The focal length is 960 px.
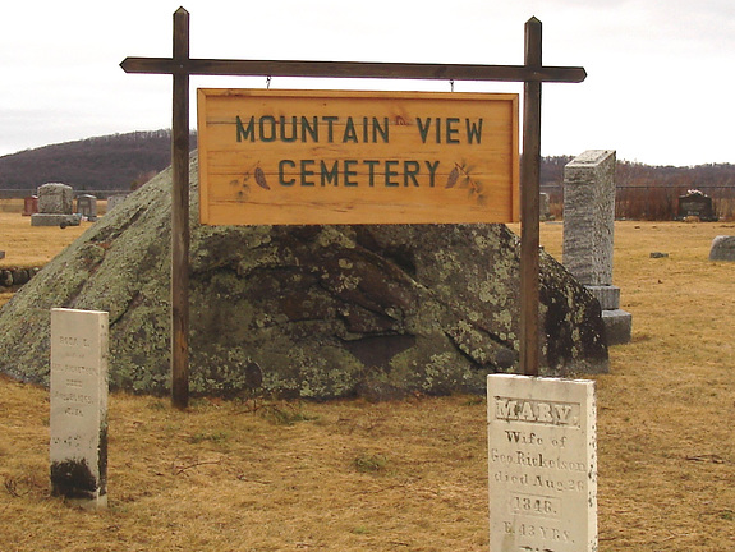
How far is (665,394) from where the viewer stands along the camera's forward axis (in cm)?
795

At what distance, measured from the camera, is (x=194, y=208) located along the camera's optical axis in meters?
8.05

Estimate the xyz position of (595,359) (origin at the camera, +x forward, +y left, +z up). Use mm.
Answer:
(8633, -2038, -750)

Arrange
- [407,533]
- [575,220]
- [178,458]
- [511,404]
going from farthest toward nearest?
[575,220] → [178,458] → [407,533] → [511,404]

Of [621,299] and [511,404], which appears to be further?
[621,299]

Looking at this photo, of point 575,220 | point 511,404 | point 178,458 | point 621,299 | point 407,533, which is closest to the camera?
point 511,404

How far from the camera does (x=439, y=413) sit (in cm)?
712

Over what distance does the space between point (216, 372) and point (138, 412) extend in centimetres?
72

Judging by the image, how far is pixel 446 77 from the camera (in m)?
7.10

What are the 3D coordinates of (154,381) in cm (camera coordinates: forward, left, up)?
(728, 161, -80)

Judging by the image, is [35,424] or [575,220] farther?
[575,220]

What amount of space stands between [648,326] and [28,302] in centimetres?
698

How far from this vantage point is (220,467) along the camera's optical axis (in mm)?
5732

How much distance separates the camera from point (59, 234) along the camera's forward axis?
24.6 metres

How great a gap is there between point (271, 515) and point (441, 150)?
322 cm

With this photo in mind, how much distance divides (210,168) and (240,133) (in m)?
0.33

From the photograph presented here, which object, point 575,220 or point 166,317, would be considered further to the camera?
point 575,220

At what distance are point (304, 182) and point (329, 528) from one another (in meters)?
2.93

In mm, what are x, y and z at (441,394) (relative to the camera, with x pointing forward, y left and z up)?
(7542, -580, -925)

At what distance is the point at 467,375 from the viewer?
7.69m

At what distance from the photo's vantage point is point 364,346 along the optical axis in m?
7.57

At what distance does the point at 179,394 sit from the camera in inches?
273

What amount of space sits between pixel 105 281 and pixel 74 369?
10.3 ft
